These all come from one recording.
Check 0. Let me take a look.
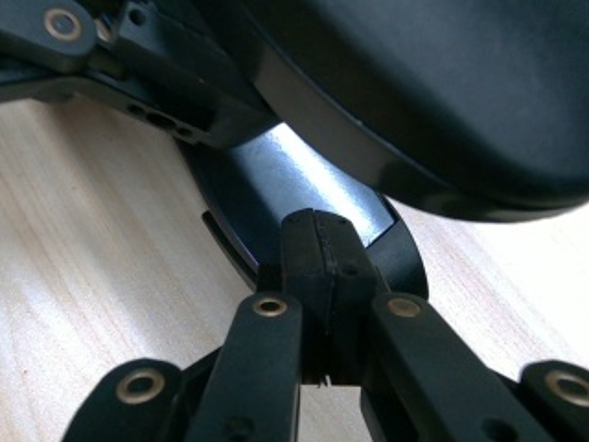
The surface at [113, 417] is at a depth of 0.043 metres.
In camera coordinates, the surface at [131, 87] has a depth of 0.075 metres.
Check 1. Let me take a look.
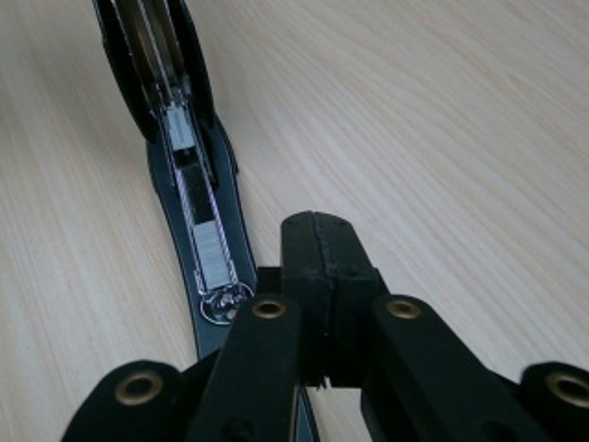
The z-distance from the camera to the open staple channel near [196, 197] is 0.205 metres.
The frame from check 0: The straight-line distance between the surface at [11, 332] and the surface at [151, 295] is 0.041 metres.
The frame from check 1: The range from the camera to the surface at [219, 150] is 0.247 metres.
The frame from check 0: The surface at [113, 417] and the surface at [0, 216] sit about 0.111 metres from each other.
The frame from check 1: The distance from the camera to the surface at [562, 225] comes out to 0.246 metres.
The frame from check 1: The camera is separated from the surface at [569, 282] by 0.230 metres.
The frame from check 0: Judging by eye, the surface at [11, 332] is 0.112 metres from the camera.
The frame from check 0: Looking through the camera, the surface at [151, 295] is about 0.120 metres away.
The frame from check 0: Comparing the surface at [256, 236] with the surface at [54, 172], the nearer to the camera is the surface at [256, 236].
